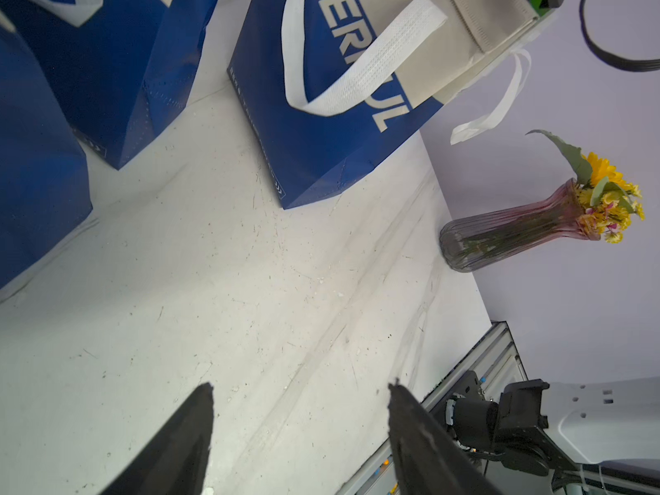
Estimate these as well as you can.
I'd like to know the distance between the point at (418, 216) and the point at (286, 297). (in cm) About 35 cm.
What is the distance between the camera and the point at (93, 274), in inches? Roughly 8 in from the viewpoint.
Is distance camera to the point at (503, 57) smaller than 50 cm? yes
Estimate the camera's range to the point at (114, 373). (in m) Roughly 0.21 m.
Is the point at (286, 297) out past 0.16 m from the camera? yes
